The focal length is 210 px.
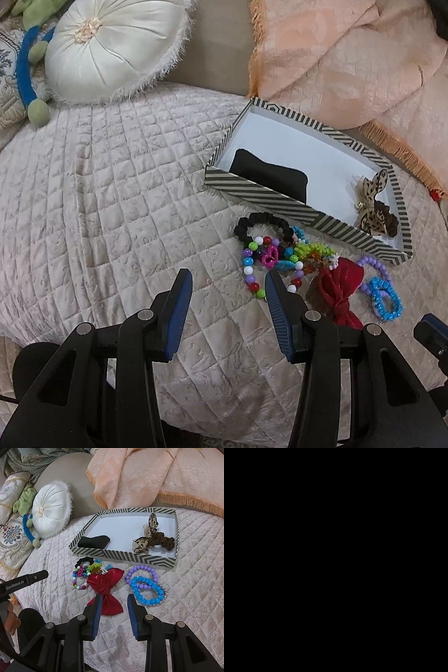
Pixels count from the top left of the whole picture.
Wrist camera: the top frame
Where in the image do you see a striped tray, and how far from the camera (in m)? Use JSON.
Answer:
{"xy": [263, 197], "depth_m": 0.249}

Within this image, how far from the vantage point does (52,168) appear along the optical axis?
0.827 ft

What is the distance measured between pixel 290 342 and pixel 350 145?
423 millimetres

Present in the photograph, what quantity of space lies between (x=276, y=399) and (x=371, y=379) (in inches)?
6.50

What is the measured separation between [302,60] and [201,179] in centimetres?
34.2

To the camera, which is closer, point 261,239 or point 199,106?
point 261,239

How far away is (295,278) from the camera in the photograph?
0.714 feet

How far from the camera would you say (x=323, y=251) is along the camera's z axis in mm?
212

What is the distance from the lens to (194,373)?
160 mm

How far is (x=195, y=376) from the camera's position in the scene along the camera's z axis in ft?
0.519

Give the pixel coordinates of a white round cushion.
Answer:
(109,48)

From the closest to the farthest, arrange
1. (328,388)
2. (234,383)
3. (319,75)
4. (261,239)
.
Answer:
(328,388) < (234,383) < (261,239) < (319,75)

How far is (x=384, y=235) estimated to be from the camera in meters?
0.279

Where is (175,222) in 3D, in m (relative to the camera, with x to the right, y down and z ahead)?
(-0.055, -0.002, 0.239)

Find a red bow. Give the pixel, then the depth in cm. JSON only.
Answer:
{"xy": [336, 293], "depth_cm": 19.6}

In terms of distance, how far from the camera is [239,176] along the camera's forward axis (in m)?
0.238

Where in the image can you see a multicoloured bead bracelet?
[263, 261]

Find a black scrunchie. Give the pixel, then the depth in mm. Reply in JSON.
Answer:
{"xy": [261, 219], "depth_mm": 244}

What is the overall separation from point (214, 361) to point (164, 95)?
1.592 feet

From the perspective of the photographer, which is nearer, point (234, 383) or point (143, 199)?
point (234, 383)

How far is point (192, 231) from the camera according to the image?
0.236m

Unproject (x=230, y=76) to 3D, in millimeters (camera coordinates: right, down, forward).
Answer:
(14, -366, 435)
